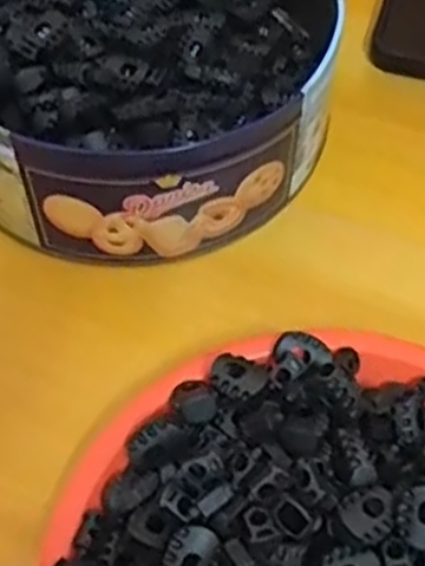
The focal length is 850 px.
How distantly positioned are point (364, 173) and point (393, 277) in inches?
2.31

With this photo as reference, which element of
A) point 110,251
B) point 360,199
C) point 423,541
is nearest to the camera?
point 423,541

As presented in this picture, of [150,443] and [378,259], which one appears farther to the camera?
[378,259]

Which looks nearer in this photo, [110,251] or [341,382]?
[341,382]

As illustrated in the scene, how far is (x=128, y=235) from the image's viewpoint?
36.2 cm

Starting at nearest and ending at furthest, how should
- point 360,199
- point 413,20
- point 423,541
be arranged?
point 423,541
point 360,199
point 413,20

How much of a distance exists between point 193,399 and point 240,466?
0.032 m

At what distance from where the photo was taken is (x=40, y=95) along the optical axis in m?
0.367

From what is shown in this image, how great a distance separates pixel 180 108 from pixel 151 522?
0.183 metres

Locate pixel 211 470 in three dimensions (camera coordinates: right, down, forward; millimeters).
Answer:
(0, 63, 287)

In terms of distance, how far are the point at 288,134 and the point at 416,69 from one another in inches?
5.52

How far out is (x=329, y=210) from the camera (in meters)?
0.401

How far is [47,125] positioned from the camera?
368 millimetres

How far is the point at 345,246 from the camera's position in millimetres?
393

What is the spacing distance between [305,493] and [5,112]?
21.4 centimetres

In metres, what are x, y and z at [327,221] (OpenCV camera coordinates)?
(0.054, -0.029, 0.399)

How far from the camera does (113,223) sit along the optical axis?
1.163ft

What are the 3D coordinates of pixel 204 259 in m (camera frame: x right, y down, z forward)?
(-0.003, -0.011, 0.382)

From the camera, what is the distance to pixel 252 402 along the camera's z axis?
12.13 inches

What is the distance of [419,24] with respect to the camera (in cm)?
45.2

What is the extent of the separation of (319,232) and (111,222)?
10.1 centimetres

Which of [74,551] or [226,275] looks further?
[226,275]

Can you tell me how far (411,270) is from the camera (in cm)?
39.0
